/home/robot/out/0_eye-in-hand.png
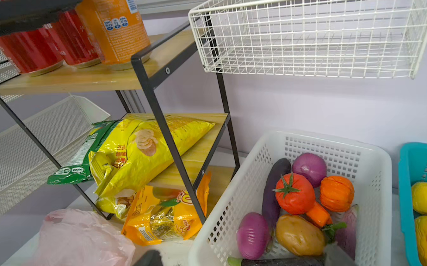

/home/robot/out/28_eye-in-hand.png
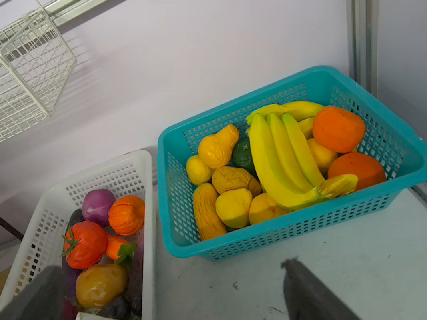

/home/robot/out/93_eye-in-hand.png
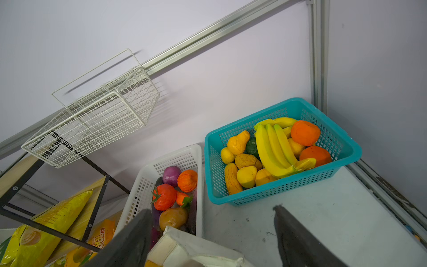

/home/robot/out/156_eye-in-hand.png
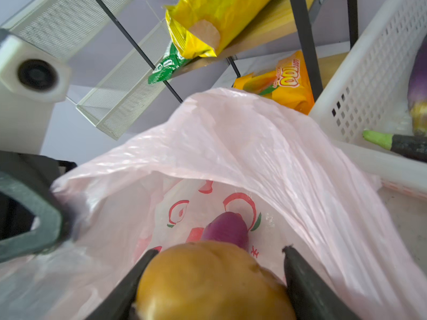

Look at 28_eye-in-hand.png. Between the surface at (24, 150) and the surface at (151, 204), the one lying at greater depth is the surface at (24, 150).
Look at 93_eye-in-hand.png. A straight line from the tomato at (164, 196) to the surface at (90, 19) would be 46.3cm long.
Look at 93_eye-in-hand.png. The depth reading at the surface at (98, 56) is 38.4cm.
